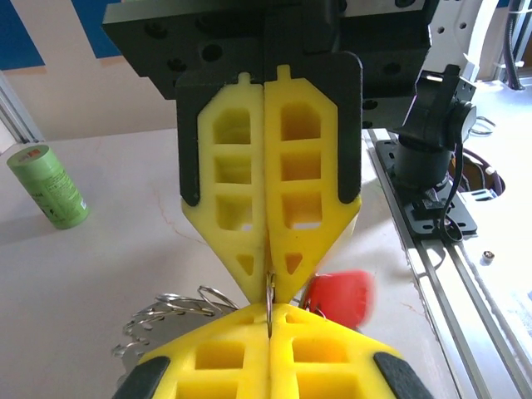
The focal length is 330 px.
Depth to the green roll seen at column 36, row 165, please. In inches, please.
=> 15.2 in
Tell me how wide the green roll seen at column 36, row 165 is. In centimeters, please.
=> 4.9 cm
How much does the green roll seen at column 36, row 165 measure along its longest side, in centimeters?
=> 11.3 cm
